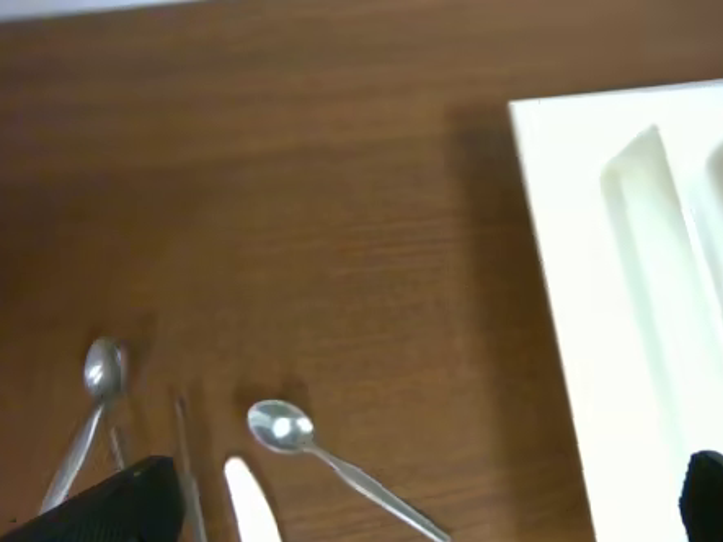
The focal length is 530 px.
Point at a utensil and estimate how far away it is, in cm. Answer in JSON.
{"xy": [105, 361], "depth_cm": 32.8}
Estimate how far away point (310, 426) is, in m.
0.329
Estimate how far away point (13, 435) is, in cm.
32.9
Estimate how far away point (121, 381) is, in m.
0.334
